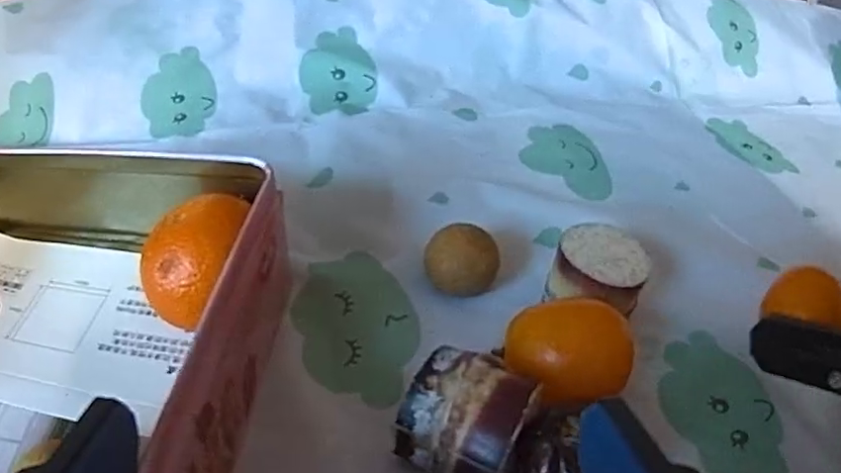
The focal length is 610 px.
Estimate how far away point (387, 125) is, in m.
0.310
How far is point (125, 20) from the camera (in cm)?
34.1
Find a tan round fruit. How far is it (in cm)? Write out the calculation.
Pixel: (459, 257)
Edges: (423, 259), (499, 259)
Size in pixels = 499 - 423 = 76 px
True size: about 2.7 cm
Distance = focal length * true size / size in pixels = 610 * 2.7 / 76 = 21.7 cm
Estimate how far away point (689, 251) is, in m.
0.231
